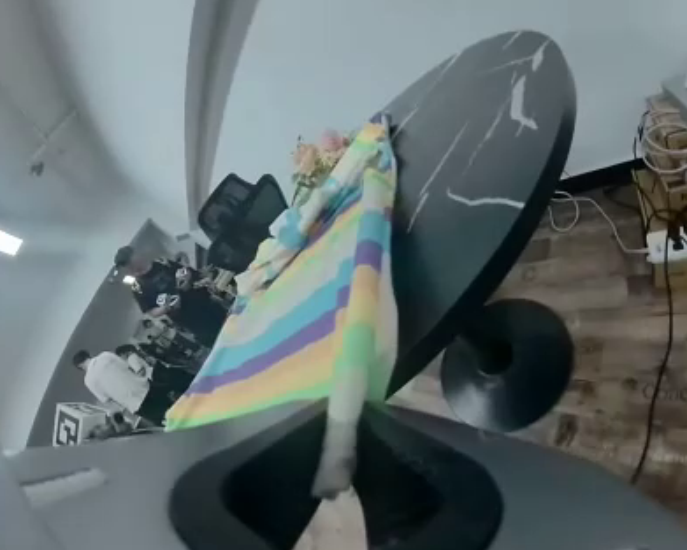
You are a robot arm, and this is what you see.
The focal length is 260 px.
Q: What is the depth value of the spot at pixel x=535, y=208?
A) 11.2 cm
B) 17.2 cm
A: A
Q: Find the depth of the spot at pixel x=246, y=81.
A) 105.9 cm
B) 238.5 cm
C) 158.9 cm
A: A
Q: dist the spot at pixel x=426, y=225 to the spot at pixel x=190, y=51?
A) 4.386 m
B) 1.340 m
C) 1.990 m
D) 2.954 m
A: B
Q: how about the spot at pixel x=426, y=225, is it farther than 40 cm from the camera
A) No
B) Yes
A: A
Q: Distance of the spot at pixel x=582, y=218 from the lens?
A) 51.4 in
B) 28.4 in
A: B
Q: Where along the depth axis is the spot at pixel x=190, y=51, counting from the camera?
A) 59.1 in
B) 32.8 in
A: B
